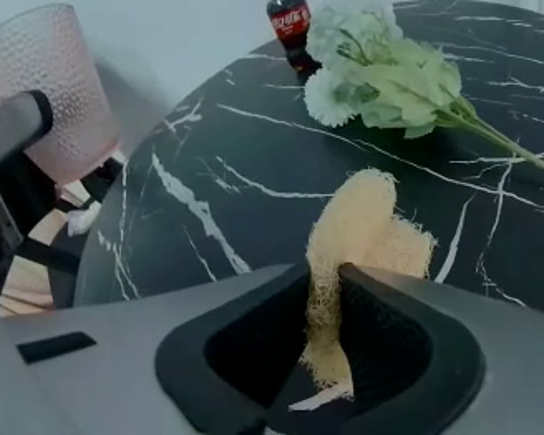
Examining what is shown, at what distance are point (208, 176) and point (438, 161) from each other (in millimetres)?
253

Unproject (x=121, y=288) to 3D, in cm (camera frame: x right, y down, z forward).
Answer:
(-16.6, 8.4, 27.8)

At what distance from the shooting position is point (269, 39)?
65.2 centimetres

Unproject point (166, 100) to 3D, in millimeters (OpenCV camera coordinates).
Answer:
(-436, -435, 910)

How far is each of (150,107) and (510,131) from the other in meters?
1.136

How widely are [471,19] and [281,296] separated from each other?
1.533ft

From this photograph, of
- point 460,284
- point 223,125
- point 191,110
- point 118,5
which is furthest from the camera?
point 118,5

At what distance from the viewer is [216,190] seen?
28.7 cm

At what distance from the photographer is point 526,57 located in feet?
0.513

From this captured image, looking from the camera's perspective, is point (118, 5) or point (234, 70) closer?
point (234, 70)

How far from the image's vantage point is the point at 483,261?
0.424 feet

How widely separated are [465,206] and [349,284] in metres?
0.120

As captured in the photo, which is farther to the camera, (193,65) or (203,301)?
(193,65)

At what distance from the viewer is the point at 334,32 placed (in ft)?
0.461

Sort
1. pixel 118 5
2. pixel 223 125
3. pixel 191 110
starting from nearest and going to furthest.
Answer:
pixel 223 125 → pixel 191 110 → pixel 118 5

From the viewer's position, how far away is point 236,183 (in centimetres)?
27.6

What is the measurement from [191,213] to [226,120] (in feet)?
0.536

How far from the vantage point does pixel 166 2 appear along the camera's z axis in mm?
587

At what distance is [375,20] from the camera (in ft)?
0.518

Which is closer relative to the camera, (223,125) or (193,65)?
(223,125)

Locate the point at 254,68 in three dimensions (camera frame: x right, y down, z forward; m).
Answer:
(-0.044, -0.286, 0.438)

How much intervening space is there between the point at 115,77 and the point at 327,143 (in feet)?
3.350

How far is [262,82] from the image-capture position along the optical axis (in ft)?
1.266
